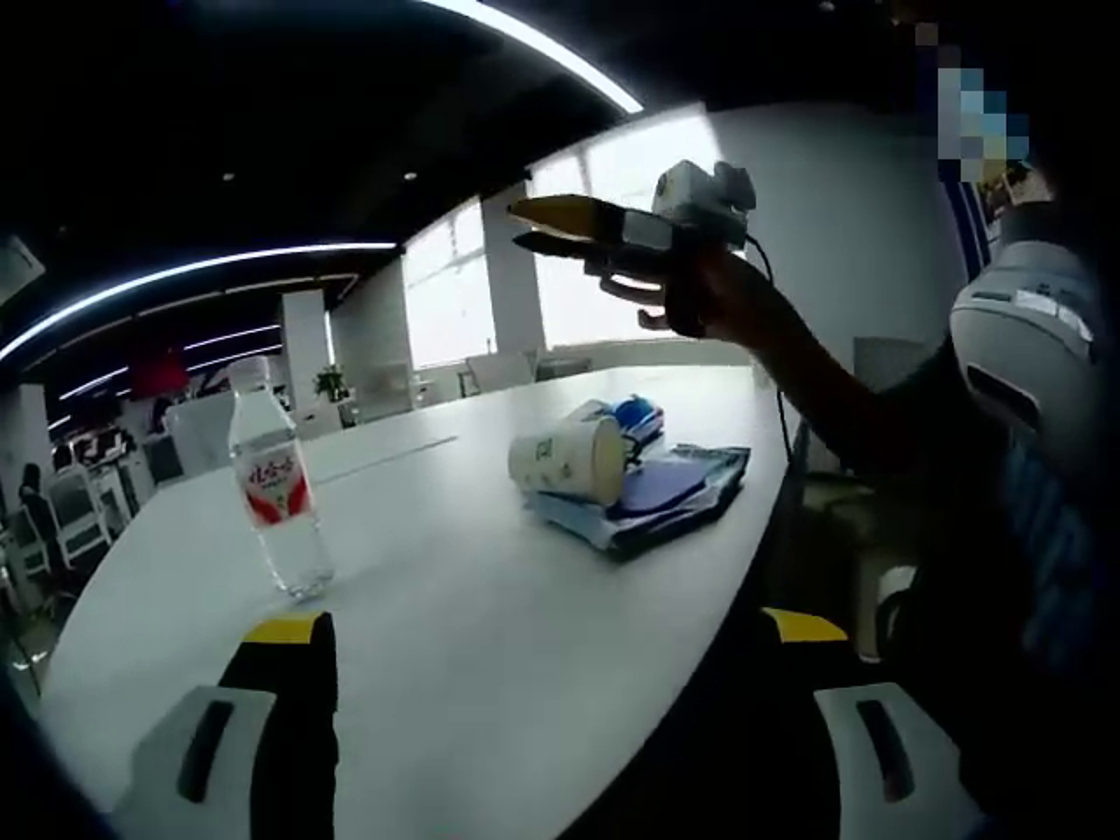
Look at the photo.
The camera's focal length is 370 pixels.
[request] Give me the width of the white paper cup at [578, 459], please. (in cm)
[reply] 6.0 centimetres
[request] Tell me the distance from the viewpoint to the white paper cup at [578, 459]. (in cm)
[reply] 27.5 centimetres
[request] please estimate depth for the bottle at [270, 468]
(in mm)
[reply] 192 millimetres
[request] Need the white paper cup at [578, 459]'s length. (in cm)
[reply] 10.2 centimetres
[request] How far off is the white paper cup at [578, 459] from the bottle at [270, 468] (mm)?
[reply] 222 millimetres
